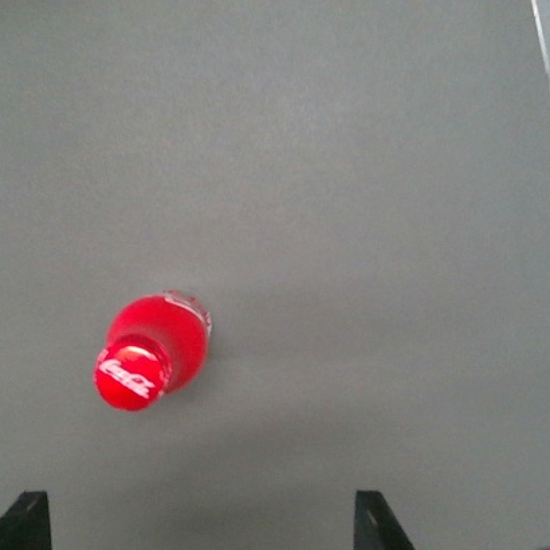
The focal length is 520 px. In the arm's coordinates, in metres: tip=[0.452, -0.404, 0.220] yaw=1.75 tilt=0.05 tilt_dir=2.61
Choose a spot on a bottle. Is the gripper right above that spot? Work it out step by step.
Bottle: at (149, 350)
Spot straight below the gripper: (207, 369)
Error right in the picture ~ -0.018 m
Error up in the picture ~ 0.040 m
Picture right, in the arm's axes = (cos(yaw), sin(yaw)) = (cos(1.75), sin(1.75)) = (-0.178, 0.984)
Picture up, in the arm's axes = (-sin(yaw), cos(yaw)) = (-0.984, -0.178)
Move = error right * picture right + error up * picture up = -0.018 * (-0.178, 0.984) + 0.040 * (-0.984, -0.178) = (-0.036, -0.025) m
Goal = tip + move = (0.452, -0.404) + (-0.036, -0.025) = (0.416, -0.429) m
Length of the move = sqrt((-0.036)**2 + (-0.025)**2) = 0.044 m
Lined up (within 0.02 m)? 0.044 >= 0.02, so no
